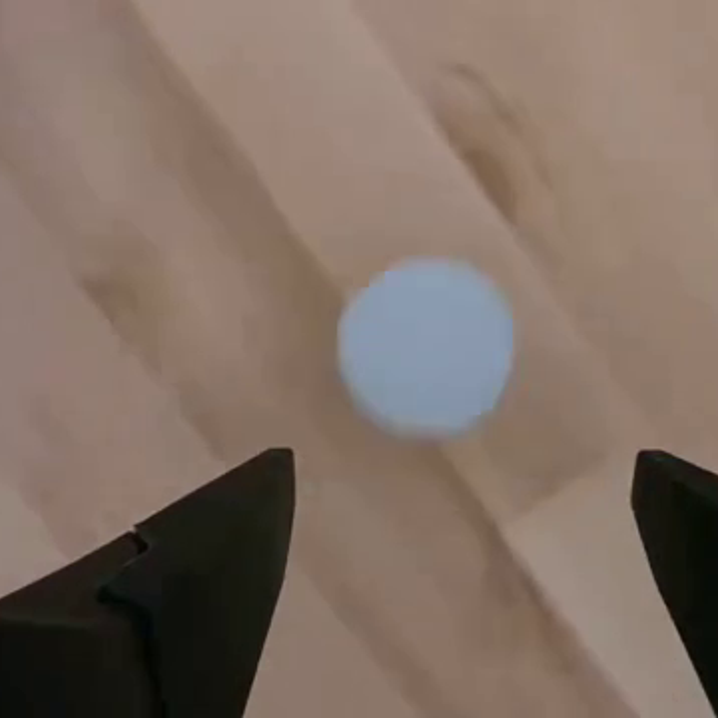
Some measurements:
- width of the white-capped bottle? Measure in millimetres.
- 25 millimetres
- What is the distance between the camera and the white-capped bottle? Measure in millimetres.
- 93 millimetres
